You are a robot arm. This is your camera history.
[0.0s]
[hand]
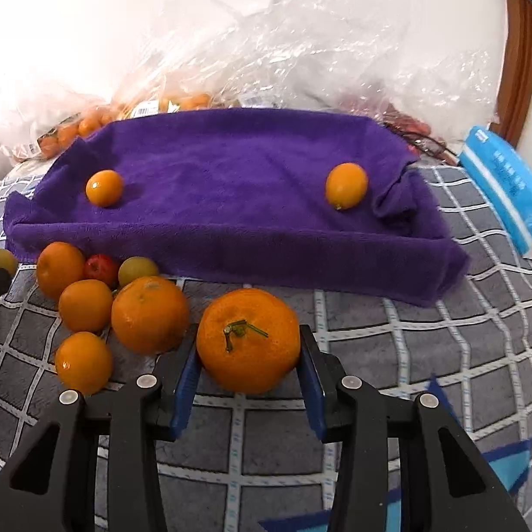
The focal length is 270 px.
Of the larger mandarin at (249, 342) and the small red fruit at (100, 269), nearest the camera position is the larger mandarin.
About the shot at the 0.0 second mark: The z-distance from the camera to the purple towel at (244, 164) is 241 mm.
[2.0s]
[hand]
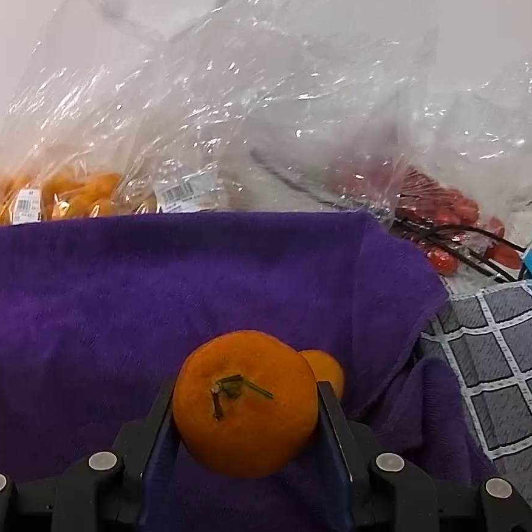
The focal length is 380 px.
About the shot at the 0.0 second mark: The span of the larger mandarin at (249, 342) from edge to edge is 40 mm.
